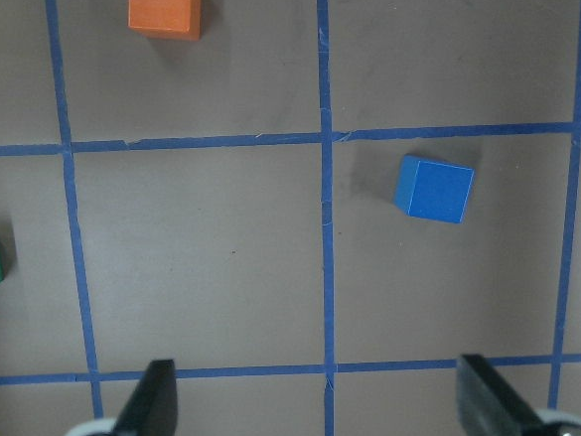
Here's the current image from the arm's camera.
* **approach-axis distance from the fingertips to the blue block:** 23.8 cm.
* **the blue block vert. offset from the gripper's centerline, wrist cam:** Up by 4.7 cm.
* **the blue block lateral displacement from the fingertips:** Right by 11.8 cm.
